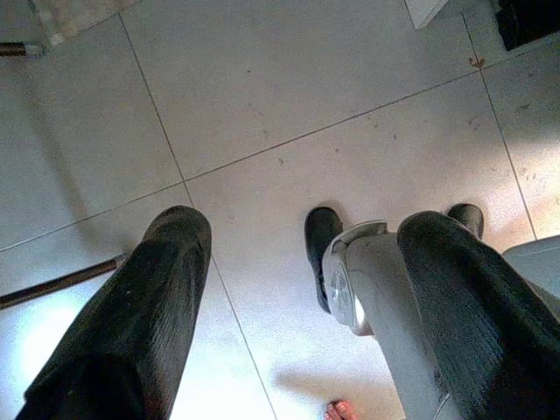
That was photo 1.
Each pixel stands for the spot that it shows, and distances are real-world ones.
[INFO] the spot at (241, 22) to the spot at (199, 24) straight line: 0.07 meters
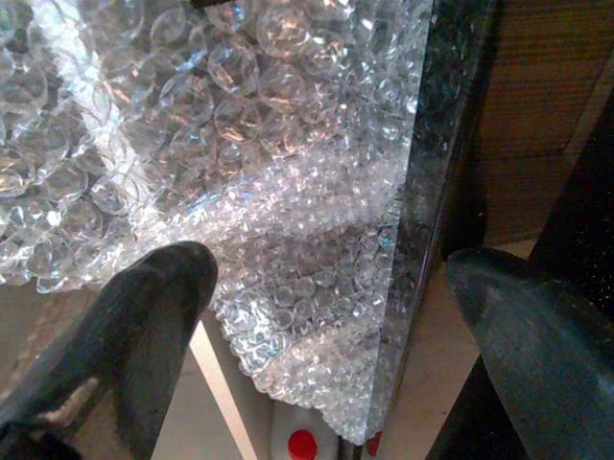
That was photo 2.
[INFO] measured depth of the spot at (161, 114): 0.09 meters
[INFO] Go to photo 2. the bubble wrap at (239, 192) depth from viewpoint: 0.11 meters
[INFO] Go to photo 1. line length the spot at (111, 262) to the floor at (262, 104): 0.38 meters
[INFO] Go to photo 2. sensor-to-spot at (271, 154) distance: 0.10 meters
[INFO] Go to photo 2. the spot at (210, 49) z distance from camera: 0.08 meters
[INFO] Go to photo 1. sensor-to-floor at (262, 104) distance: 0.62 meters
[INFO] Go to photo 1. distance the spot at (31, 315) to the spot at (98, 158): 0.32 meters
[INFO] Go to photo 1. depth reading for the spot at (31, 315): 0.66 meters
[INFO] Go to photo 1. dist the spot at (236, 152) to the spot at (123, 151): 0.20 meters
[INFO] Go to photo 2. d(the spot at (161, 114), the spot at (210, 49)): 0.02 meters
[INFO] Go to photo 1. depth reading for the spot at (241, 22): 0.61 meters
